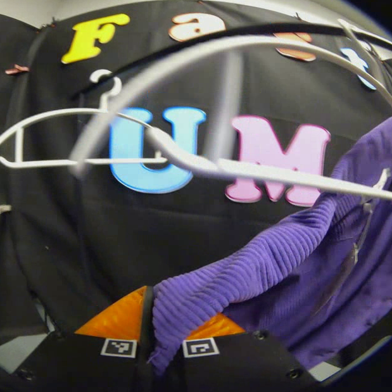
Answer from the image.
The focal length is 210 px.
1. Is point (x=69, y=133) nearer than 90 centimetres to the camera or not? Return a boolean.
True
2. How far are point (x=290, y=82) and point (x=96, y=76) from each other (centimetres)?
About 63.4 centimetres.
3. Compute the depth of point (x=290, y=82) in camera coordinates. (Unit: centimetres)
About 55.5 centimetres.
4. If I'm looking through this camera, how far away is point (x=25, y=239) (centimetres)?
About 61.9 centimetres.
